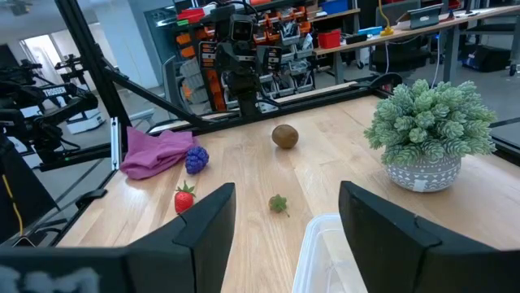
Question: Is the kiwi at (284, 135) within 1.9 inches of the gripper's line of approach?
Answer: nope

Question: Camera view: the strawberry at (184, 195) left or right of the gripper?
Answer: left

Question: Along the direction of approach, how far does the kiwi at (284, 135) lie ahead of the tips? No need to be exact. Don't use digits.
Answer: seventeen inches

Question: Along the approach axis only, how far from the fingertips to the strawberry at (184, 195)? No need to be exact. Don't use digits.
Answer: eleven inches

